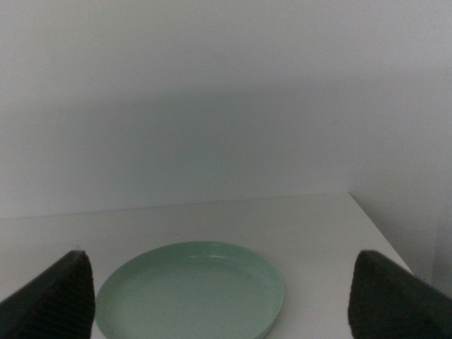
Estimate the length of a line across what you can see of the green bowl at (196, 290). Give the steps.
True size ≈ 19.2 cm
Edge pixels: (100, 290), (282, 290)
Size in the image = 282 - 100 = 182 px
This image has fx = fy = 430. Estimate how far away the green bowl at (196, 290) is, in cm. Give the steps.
Distance from the camera = focal length * true size / size in the image = 430 * 19.2 / 182 = 45.4 cm
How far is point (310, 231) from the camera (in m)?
0.563
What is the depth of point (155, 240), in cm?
57.3
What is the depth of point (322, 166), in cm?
65.4
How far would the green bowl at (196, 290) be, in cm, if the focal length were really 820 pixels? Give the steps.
Distance from the camera = focal length * true size / size in the image = 820 * 19.2 / 182 = 86.5 cm
